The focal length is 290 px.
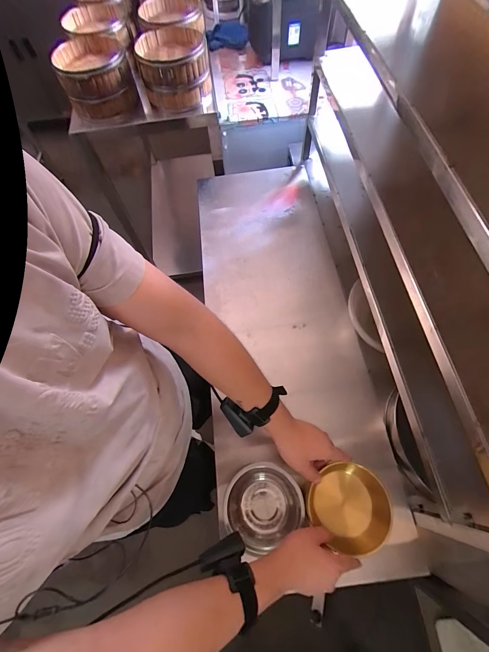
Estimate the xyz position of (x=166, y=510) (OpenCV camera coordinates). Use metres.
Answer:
(-0.179, 0.426, 0.674)

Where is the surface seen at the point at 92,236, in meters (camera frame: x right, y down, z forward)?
(-0.144, -0.085, 0.277)

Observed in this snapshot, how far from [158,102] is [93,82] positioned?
0.615 ft

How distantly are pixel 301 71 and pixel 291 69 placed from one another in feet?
0.186

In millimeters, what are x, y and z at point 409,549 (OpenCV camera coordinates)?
(453, 614, 805)

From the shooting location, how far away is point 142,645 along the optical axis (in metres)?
0.301

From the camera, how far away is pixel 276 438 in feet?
1.590

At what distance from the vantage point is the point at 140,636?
30.8cm

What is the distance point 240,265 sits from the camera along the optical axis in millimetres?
918

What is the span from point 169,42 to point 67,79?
0.341 m

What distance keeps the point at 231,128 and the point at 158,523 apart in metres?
1.355

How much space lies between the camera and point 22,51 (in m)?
1.859

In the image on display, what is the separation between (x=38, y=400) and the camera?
208mm

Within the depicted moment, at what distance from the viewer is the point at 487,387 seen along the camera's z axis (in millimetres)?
469

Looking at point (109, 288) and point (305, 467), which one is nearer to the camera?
point (109, 288)

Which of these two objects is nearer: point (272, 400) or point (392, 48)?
point (272, 400)

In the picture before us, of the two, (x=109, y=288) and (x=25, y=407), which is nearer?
(x=25, y=407)

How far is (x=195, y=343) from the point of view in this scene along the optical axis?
394 mm

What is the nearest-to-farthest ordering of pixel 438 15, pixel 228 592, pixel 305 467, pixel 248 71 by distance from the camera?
pixel 228 592, pixel 305 467, pixel 438 15, pixel 248 71

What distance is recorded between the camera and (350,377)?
795 millimetres

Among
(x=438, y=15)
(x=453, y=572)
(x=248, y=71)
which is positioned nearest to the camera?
(x=438, y=15)

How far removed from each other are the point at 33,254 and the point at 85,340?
79 mm

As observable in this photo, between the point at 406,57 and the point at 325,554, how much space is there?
1.187 meters
